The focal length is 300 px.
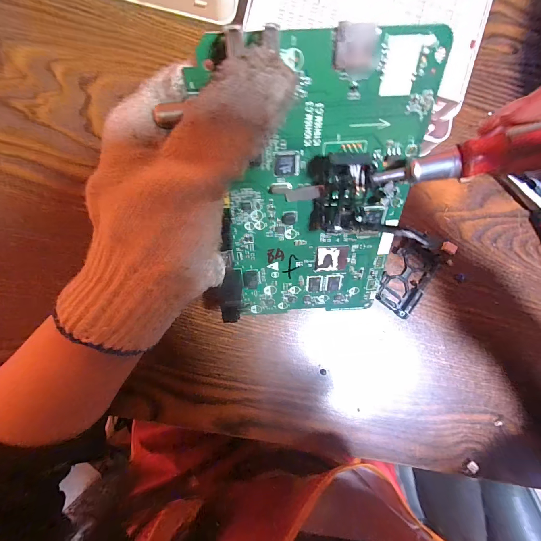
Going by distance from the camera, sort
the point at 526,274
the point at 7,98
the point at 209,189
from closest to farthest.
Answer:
the point at 209,189 → the point at 7,98 → the point at 526,274

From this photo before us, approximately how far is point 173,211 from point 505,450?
344 mm

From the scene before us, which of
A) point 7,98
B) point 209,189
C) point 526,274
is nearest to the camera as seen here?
point 209,189

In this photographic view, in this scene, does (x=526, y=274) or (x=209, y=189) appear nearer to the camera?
(x=209, y=189)

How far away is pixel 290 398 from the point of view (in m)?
0.239

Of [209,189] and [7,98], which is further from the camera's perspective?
[7,98]

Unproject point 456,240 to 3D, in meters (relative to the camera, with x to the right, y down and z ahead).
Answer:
(0.164, -0.026, 0.262)

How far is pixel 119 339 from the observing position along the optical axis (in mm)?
137

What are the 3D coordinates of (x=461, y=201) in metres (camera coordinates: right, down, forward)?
(0.172, -0.061, 0.267)

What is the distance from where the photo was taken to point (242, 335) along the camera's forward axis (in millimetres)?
239

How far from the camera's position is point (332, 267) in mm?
191

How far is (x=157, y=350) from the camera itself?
0.225m

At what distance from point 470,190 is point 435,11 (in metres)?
0.144

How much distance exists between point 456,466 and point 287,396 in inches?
6.16

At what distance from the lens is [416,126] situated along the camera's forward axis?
0.136 metres

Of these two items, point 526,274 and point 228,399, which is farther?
point 526,274

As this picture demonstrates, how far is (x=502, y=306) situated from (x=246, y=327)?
0.228 meters

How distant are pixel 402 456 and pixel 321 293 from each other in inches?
6.35

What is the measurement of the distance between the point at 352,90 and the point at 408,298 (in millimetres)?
180

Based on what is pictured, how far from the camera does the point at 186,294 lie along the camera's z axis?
0.482 feet

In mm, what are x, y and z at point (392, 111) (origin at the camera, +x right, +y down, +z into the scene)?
(54, -70, 132)

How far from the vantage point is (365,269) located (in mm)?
196

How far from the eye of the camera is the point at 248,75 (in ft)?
0.321
